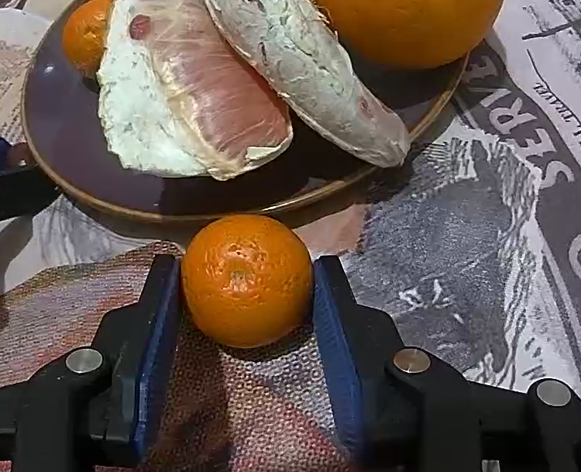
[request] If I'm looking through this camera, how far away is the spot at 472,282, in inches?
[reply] approximately 4.9 in
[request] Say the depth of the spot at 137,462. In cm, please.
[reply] approximately 7.0 cm
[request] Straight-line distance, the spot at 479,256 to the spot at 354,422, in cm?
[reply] approximately 7.0 cm
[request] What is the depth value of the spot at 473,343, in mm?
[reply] approximately 117 mm
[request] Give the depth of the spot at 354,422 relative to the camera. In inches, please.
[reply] approximately 3.0 in
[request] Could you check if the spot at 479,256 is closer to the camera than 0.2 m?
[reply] yes
